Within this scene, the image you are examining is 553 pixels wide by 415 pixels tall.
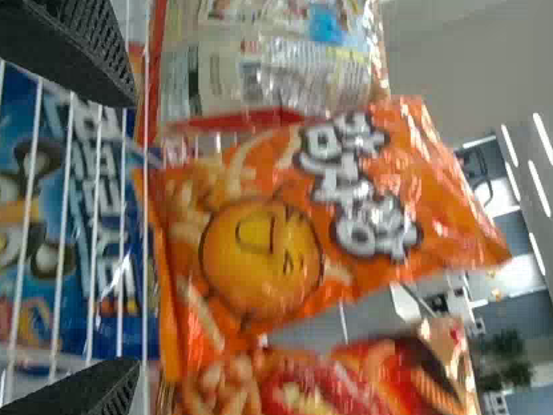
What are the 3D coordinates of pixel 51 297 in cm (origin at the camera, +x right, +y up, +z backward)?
(-16.2, -6.6, -39.8)

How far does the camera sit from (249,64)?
412 mm

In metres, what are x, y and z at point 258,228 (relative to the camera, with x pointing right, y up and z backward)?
(-0.011, -0.013, -0.337)

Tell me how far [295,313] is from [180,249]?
3.35 inches

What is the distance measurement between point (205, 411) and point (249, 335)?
0.052 metres

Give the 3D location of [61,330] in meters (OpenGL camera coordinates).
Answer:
(-0.153, -0.089, -0.392)

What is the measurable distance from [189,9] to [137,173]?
137 mm

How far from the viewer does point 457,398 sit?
1.033 ft

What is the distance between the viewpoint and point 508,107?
2.162 m

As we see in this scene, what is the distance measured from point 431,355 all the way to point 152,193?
224mm

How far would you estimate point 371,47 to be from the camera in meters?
0.429

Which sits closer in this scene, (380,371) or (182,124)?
(380,371)

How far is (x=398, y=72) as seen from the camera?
1.974 meters

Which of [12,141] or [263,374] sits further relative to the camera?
[12,141]

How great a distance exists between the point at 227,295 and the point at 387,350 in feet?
0.349

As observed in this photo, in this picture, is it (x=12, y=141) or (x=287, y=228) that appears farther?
(x=12, y=141)

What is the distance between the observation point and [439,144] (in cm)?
37.1

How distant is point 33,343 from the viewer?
15.33 inches

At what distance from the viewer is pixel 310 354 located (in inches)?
13.06

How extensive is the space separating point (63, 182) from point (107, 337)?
12.4 cm

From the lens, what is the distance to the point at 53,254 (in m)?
0.408
